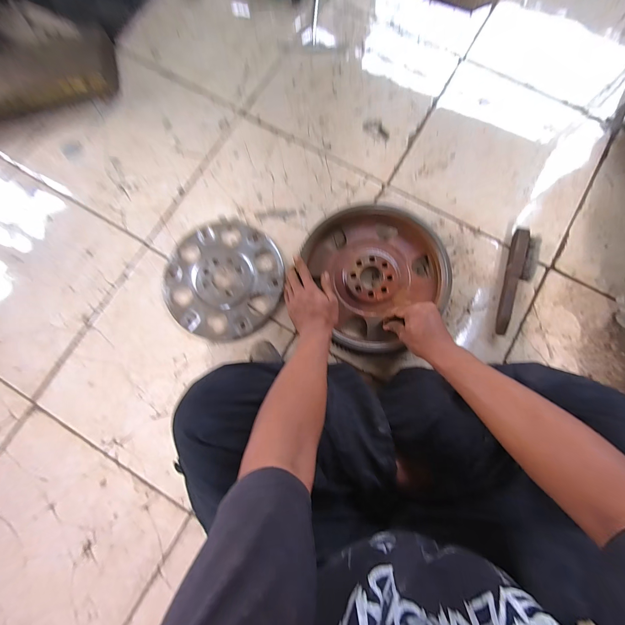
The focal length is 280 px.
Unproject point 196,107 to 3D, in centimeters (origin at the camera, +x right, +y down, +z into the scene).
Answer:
(-28.9, -51.2, 68.9)

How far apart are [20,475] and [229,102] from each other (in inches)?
36.85

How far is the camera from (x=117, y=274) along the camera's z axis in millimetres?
631

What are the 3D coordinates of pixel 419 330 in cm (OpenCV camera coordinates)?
(18.3, 3.0, 46.9)

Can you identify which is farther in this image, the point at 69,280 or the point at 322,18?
the point at 322,18

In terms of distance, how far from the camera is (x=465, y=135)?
661 millimetres

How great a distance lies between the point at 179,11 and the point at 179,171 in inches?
17.80

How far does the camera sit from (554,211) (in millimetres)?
627

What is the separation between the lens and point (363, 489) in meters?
0.421

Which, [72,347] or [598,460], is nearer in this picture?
[598,460]

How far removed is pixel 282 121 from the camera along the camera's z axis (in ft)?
2.238

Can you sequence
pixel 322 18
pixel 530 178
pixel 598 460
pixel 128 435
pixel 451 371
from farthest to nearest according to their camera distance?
pixel 322 18 → pixel 530 178 → pixel 128 435 → pixel 451 371 → pixel 598 460

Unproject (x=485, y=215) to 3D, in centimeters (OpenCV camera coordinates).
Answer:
(40.1, -22.4, 63.7)

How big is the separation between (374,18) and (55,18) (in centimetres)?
86.5

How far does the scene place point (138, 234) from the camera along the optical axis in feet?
2.106

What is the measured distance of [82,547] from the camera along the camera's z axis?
0.523m

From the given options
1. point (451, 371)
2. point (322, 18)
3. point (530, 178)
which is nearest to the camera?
point (451, 371)

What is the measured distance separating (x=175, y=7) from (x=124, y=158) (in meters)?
0.443

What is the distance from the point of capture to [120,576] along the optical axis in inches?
20.09

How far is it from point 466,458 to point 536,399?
127 mm

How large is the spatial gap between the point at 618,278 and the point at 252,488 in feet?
2.756

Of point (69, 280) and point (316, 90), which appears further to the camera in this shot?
point (316, 90)

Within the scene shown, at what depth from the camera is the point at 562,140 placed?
0.642 m
